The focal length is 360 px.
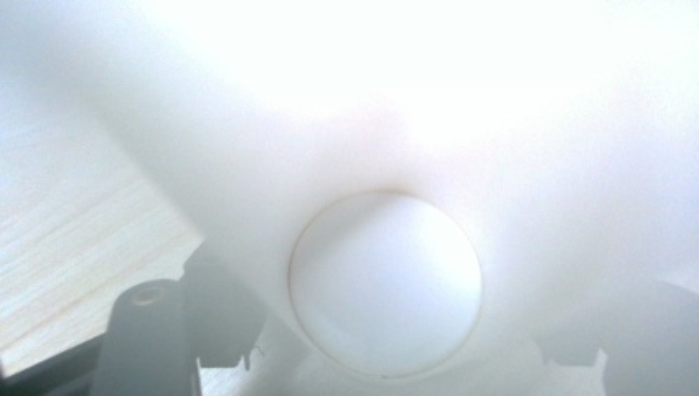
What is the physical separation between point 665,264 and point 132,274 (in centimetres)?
14.7

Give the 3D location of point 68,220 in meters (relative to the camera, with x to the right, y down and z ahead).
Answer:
(-0.093, 0.007, 0.117)

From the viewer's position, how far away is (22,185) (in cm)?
12.4

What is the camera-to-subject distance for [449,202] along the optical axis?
9.7 cm

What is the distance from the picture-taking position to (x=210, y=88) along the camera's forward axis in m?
0.14

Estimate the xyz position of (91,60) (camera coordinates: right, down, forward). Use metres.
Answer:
(-0.111, -0.060, 0.153)

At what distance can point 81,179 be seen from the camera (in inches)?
4.93

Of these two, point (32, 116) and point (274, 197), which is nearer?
point (274, 197)

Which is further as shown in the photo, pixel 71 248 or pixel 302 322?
pixel 71 248

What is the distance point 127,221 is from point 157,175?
1.9cm

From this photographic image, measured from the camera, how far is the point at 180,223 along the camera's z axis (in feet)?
0.38

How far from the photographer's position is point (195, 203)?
0.11 metres

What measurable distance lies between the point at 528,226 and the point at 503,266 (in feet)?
0.05

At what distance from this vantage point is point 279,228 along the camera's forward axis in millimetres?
93

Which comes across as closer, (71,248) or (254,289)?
(254,289)

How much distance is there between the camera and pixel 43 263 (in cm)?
11.0

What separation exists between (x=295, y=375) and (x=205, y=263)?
34 mm
